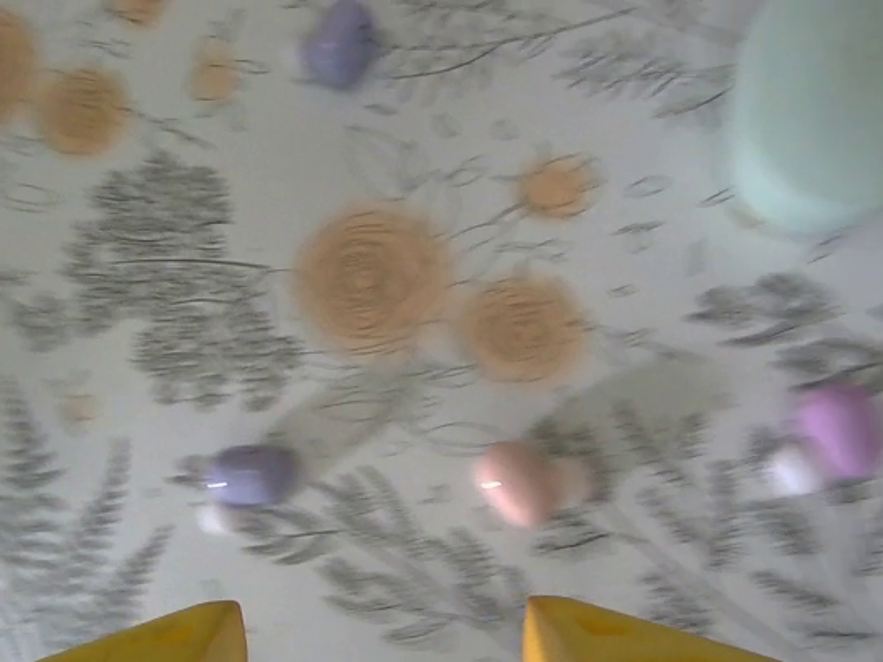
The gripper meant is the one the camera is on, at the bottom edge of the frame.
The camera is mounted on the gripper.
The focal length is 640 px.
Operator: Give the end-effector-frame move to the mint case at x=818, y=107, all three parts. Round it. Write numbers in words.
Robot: Right by nine centimetres, up by seven centimetres and forward by seven centimetres.
